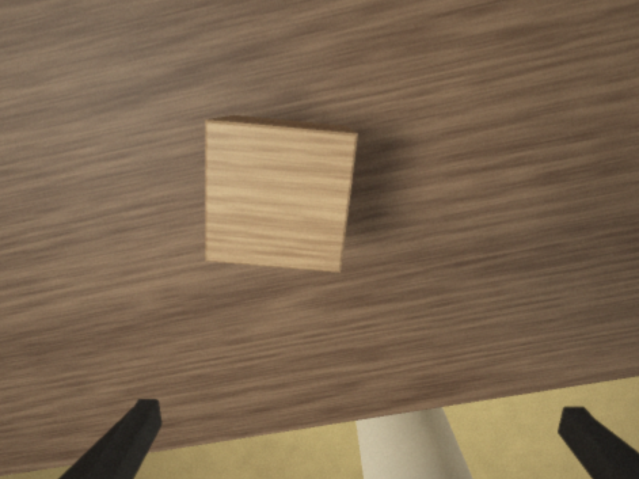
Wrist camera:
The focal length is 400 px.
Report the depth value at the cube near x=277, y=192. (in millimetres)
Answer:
~158 millimeters
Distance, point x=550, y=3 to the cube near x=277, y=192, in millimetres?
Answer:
~159 millimeters
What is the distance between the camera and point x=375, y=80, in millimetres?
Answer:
~199 millimeters
